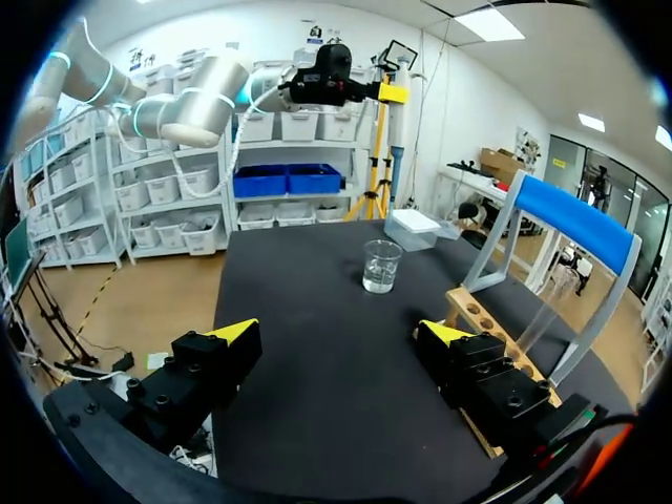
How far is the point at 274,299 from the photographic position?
36.9cm

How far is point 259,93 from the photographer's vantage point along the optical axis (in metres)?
0.309

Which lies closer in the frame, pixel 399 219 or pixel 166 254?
pixel 399 219

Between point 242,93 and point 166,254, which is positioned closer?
point 242,93

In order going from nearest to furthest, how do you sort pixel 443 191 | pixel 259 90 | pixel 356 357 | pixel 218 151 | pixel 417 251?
pixel 356 357
pixel 259 90
pixel 417 251
pixel 218 151
pixel 443 191

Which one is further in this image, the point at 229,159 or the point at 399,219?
the point at 229,159

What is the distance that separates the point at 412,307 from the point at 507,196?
0.926 feet

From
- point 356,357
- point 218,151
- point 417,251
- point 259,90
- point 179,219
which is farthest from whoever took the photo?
point 179,219

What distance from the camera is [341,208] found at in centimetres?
209.4

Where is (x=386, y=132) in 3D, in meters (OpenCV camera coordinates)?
(0.498, -1.204, 2.132)

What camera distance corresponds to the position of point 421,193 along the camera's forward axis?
106.66 inches

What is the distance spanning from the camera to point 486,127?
2.515m

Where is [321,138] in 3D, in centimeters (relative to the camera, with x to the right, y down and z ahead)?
(-14.7, -83.6, 159.2)

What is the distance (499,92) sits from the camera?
2269 millimetres

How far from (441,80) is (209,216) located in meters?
3.070

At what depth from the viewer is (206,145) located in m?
0.259

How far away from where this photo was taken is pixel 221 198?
1.534 m

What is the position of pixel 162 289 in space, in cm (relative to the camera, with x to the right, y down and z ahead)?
(-139.0, 34.6, 128.9)

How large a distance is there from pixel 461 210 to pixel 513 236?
1.472 meters

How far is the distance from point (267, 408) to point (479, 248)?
1796 millimetres

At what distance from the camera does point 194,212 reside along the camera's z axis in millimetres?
1722

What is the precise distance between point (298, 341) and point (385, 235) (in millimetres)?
408

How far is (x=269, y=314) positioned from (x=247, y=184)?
55.88 inches
